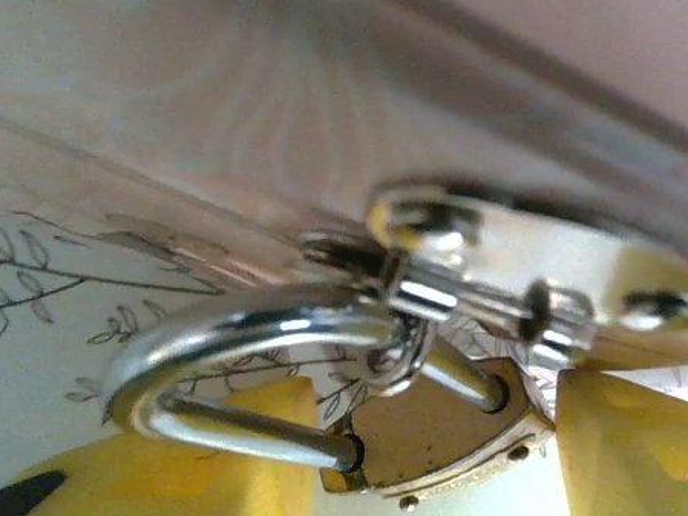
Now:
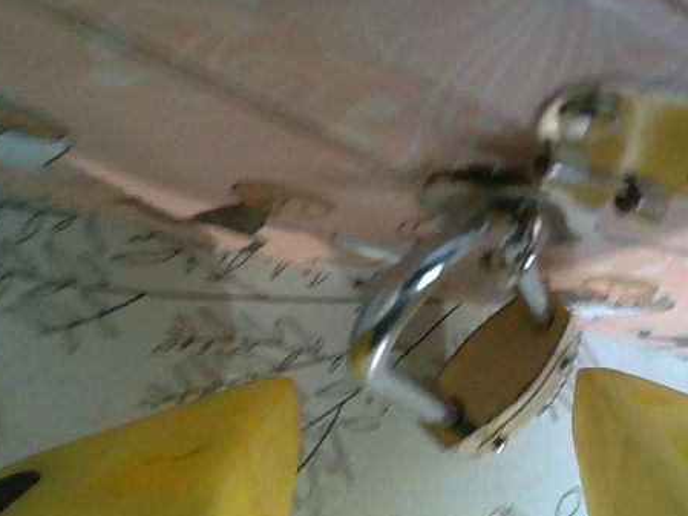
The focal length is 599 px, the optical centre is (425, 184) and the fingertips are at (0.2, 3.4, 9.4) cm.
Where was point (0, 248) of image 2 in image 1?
out of view
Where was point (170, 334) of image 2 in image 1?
[111, 323]
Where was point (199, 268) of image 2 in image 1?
[147, 259]
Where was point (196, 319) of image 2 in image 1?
[140, 309]
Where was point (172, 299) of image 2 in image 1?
[115, 285]
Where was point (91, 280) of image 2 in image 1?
[31, 259]
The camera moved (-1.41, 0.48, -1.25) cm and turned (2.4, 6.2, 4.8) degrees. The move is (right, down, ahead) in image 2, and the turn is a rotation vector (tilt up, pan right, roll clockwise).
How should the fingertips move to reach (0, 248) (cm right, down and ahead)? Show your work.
Same point in image 1: out of view, so can't triangulate
Depth: about 8.8 cm
Right of the camera = (x - centre x) * depth / focal length = (0 - 425) * 8.8 / 599 = -6.2 cm
Down from the camera = (y - centre y) * depth / focal length = (248 - 184) * 8.8 / 599 = 0.9 cm
From the fingertips = (right, down, depth) - fingertips = (-6.2, 0.9, 8.8) - (0.2, 3.4, 9.4) = (-6.4, -2.5, -0.6) cm
Would the fingertips close on that exact spot? no
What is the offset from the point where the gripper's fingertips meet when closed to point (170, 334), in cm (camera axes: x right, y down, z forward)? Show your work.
Same point in image 1: (111, 323)
Lens distortion: small
Corrected for the turn = (111, 323) rotated by (-2.4, -6.2, -4.8) degrees = (34, 391)
Disparity in x = 34 - 170 = -136 px
Pixels from centre = 34 - 425 = -391 px
Depth = (focal length * move right - pixels from centre * move ahead) / disparity = (599 * (-1.41) - (-391) * (-1.25)) / (-136) = (-844.59 - 488.75) / (-136) = -1333.34 / (-136) = 9.8 cm
Right of the camera = (x - centre x) * depth / focal length = (170 - 425) * 9.8 / 599 = -4.2 cm
Down from the camera = (y - centre y) * depth / focal length = (334 - 184) * 9.8 / 599 = 2.5 cm
From the fingertips = (right, down, depth) - fingertips = (-4.2, 2.5, 9.8) - (0.2, 3.4, 9.4) = (-4.4, -0.9, 0.4) cm
Would the fingertips close on that exact spot? maybe
